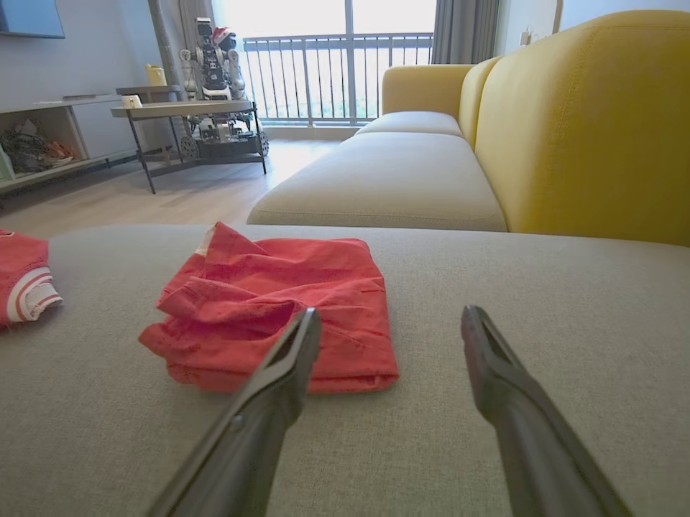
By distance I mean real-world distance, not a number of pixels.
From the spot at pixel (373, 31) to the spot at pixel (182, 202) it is 2.4 m.
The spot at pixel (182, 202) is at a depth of 1.9 m.
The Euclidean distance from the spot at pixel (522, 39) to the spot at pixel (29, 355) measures 2.3 m.
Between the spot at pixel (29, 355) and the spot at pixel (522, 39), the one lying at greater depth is the spot at pixel (522, 39).
